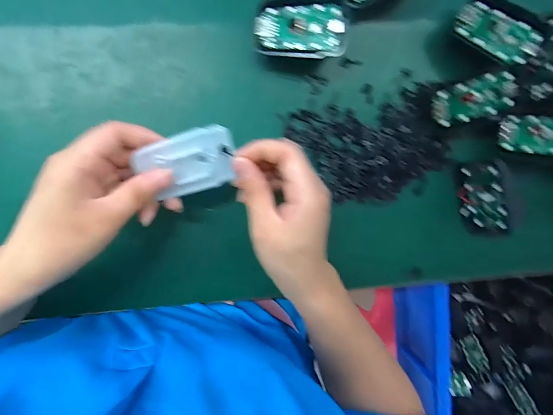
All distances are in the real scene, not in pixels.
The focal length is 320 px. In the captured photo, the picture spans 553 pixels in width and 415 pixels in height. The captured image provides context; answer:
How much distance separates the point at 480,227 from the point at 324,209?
0.179 metres

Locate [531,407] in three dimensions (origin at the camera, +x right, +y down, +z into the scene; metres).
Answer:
(0.479, 0.379, 0.629)

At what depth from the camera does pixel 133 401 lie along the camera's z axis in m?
0.159

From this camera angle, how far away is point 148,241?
304mm

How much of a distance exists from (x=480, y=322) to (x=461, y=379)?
0.350ft

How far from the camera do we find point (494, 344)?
1.963 feet

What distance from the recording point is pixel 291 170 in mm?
217

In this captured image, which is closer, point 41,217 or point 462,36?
point 41,217

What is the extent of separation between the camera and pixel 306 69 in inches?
11.13

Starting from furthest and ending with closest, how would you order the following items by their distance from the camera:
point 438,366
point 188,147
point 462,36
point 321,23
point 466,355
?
point 466,355, point 438,366, point 462,36, point 321,23, point 188,147

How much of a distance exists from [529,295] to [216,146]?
1.938 ft

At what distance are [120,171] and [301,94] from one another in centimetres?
16.9

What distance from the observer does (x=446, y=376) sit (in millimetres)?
472

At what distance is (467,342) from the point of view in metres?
0.582

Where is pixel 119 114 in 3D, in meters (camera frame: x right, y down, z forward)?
(-0.139, -0.082, 0.270)

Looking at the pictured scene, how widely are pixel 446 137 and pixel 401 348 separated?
0.448m

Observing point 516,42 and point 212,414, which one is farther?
point 516,42

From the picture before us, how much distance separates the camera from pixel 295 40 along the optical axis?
258 mm

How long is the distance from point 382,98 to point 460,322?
477 mm

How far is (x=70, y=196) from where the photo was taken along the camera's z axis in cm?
18.1

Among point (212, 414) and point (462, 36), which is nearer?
point (212, 414)

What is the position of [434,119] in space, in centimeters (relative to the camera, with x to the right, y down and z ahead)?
(13.9, -7.8, 29.0)

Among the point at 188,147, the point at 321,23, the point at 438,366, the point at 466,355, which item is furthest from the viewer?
the point at 466,355
